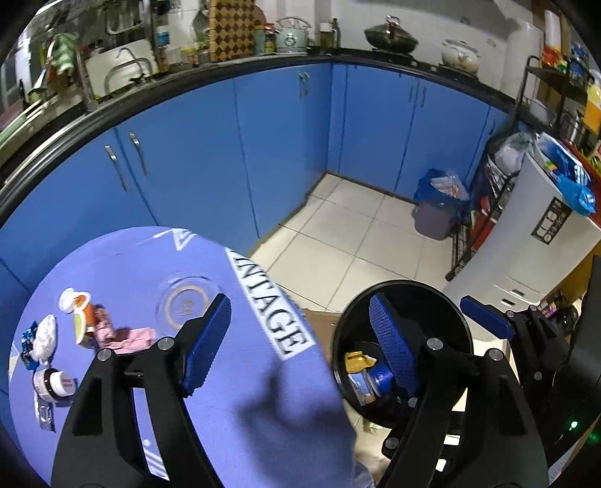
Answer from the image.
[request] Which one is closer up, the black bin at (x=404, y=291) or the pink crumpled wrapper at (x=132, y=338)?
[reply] pink crumpled wrapper
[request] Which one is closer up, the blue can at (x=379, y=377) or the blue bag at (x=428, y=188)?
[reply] blue can
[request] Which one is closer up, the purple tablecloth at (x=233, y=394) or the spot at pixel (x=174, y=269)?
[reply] purple tablecloth at (x=233, y=394)
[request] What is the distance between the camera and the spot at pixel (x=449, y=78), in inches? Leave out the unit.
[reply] 31.0
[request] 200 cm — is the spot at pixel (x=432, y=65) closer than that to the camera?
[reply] yep
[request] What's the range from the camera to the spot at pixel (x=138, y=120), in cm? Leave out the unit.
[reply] 35.7
